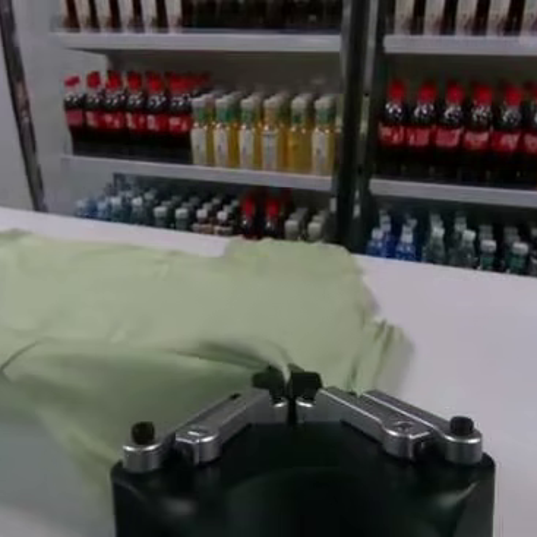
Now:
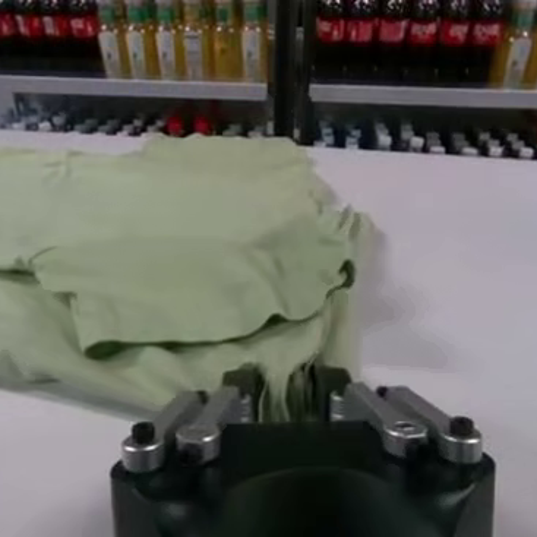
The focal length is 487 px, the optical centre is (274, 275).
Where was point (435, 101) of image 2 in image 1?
[487, 200]
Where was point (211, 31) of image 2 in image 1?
[286, 131]
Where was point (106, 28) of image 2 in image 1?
[197, 125]
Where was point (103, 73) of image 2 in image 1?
[191, 162]
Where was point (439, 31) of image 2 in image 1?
[491, 139]
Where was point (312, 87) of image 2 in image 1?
[372, 182]
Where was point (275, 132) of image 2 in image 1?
[337, 219]
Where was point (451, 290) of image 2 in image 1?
[452, 394]
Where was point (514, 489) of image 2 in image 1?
out of view
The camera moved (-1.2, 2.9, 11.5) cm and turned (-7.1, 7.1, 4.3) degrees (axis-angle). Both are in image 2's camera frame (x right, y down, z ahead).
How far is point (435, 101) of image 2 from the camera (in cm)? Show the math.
Match in image 1: (487, 200)
Lens distortion: small
Corrected for the turn = (487, 200) rotated by (7.1, -7.1, -4.3) degrees = (415, 128)
Disparity in y = 128 - 101 = 27 px
Pixels from centre = 128 - 275 = -147 px
Depth = (focal length * move down - pixels from centre * move ahead) / disparity = (487 * 2.9 - (-147) * 11.5) / 27 = (1412.3 - (-1690.5)) / 27 = 3102.8 / 27 = 114.9 cm
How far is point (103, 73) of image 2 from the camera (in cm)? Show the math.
Match in image 1: (191, 162)
Lens distortion: small
Corrected for the turn = (191, 162) rotated by (7.1, -7.1, -4.3) degrees = (111, 101)
Disparity in y = 101 - 73 = 28 px
Pixels from centre = 101 - 275 = -174 px
Depth = (focal length * move down - pixels from centre * move ahead) / disparity = (487 * 2.9 - (-174) * 11.5) / 28 = (1412.3 - (-2001)) / 28 = 3413.3 / 28 = 121.9 cm
